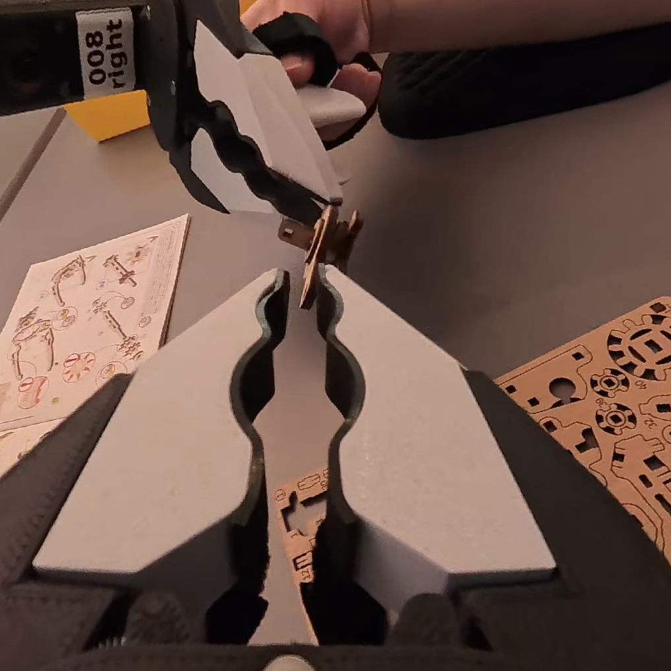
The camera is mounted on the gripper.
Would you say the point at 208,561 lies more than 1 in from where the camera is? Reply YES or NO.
YES
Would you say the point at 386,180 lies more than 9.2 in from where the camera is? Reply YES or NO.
YES
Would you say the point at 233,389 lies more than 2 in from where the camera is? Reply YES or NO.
YES
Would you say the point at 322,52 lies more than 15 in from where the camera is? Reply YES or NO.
NO
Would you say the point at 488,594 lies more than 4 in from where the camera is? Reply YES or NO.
NO
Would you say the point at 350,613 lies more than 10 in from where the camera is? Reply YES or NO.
NO
